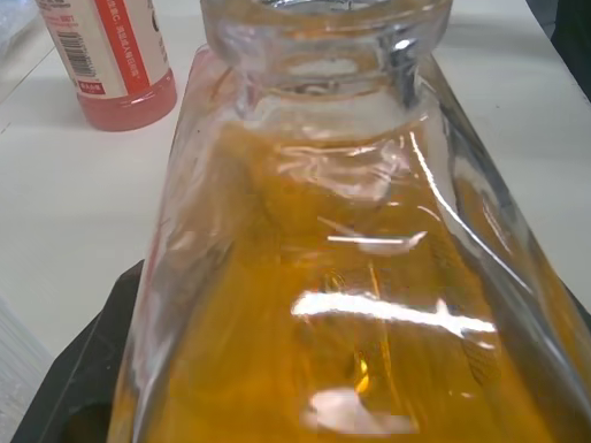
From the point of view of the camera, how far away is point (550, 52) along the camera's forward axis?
30.0 centimetres

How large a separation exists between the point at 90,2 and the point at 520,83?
248 millimetres

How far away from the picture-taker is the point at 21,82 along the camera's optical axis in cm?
33.4

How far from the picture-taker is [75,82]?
261mm

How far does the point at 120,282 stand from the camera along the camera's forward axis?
7.0 cm

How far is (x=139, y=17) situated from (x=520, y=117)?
21.7 cm

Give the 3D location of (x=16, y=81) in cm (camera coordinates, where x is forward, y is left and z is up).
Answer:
(33.5, 21.3, 10.7)

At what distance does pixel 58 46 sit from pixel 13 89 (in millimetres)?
109

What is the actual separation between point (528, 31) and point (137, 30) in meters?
0.266

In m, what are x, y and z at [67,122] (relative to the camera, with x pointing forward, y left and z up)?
(0.289, 0.149, 0.065)

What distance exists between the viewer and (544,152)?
9.08 inches

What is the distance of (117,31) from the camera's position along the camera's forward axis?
0.777 feet

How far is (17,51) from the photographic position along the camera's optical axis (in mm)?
368

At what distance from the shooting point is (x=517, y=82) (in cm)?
27.8

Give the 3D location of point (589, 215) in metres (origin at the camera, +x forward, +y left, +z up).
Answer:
(0.199, -0.127, 0.003)

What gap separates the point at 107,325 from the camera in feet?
0.210
